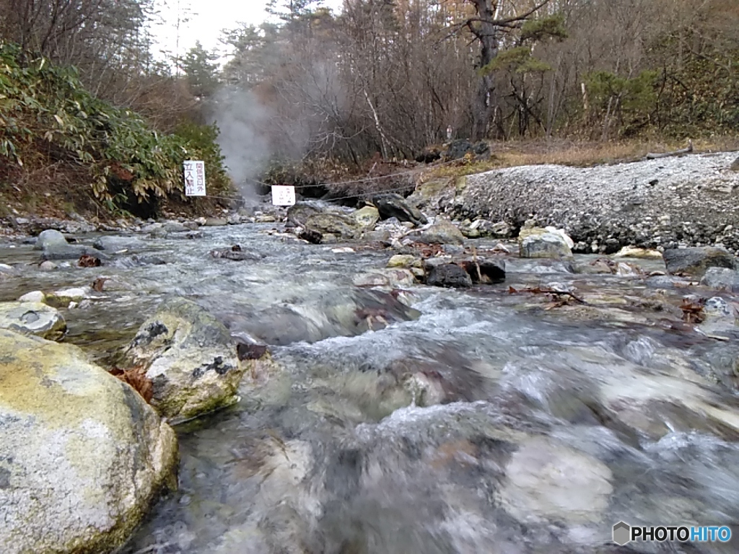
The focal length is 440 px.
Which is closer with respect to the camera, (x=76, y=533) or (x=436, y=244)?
(x=76, y=533)

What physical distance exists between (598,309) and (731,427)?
1171mm

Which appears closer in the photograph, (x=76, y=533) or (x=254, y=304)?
(x=76, y=533)

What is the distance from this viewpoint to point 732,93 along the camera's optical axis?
11383 mm

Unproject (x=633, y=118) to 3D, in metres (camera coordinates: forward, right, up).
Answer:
(11.66, 7.04, 4.23)

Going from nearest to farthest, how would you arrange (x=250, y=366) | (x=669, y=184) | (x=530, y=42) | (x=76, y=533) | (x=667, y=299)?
(x=76, y=533)
(x=250, y=366)
(x=667, y=299)
(x=669, y=184)
(x=530, y=42)

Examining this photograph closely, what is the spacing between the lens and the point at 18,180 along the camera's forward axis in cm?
599

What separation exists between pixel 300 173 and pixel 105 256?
1227 cm

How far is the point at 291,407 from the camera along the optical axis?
55.8 inches

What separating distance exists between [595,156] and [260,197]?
1330 centimetres

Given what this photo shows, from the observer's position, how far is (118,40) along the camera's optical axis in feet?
31.1

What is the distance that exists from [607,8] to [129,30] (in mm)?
12718

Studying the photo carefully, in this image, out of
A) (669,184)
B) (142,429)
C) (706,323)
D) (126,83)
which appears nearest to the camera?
(142,429)

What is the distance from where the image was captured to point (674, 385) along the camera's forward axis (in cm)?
162

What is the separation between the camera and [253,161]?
20047 millimetres

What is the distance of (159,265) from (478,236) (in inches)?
176

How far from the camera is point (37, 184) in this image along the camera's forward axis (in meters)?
6.24

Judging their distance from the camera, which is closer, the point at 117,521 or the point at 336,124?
the point at 117,521

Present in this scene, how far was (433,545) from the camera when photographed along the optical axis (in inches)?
37.0

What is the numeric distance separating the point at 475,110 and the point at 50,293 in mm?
11866

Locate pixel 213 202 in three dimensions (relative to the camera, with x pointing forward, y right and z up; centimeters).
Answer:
(1038, -371, 177)

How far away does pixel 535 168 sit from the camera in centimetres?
709

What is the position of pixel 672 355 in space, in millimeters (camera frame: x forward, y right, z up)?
(1846, 1279, -331)
